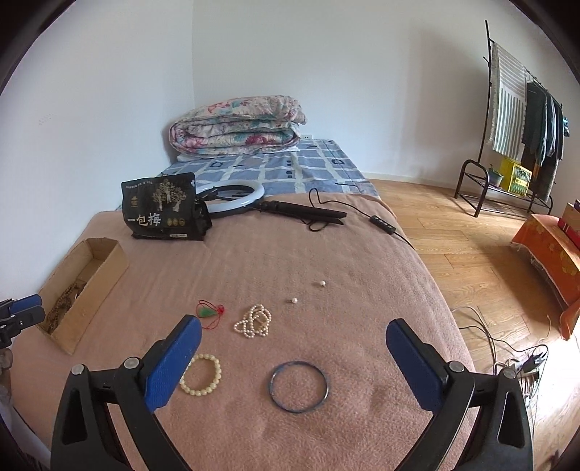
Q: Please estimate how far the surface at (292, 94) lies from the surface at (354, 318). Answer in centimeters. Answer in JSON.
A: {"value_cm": 152.2}
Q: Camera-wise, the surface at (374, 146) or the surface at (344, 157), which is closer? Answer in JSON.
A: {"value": "surface at (344, 157)"}
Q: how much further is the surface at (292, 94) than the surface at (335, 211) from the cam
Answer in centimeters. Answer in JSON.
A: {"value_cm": 75.9}
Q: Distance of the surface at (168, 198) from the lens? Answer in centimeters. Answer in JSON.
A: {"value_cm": 42.6}
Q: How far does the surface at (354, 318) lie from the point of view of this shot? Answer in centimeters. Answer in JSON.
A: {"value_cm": 30.6}
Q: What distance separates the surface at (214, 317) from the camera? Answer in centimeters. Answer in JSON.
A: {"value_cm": 30.8}
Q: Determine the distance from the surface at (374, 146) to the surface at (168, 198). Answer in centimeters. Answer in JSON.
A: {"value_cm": 156.2}
